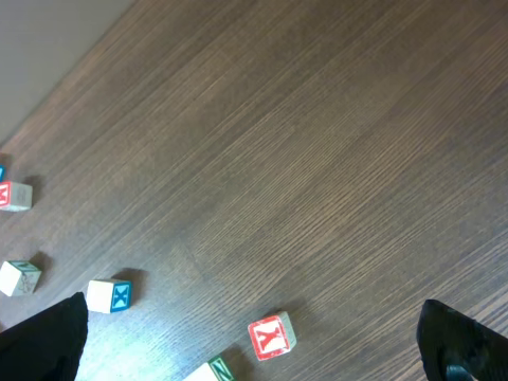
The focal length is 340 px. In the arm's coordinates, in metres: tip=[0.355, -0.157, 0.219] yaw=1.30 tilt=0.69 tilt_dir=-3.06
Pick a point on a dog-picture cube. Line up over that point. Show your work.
Dog-picture cube: pixel (109, 291)
Spot straight below the gripper: (324, 279)
Error right in the picture ≈ -0.210 m
Error up in the picture ≈ -0.015 m
Picture right, in the arm's axes = (cos(yaw), sin(yaw)) = (cos(1.30), sin(1.30)) = (0.267, 0.964)
Picture up, in the arm's axes = (-sin(yaw), cos(yaw)) = (-0.964, 0.267)
Move = error right × picture right + error up × picture up = -0.210 × (0.267, 0.964) + (-0.015) × (-0.964, 0.267) = (-0.042, -0.206) m
Target = tip + move = (0.355, -0.157) + (-0.042, -0.206) = (0.313, -0.363) m
Length of the move = √((-0.042)² + (-0.206)²) = 0.210 m
Lined up already (within 0.02 m)? 0.210 ≥ 0.02, so no
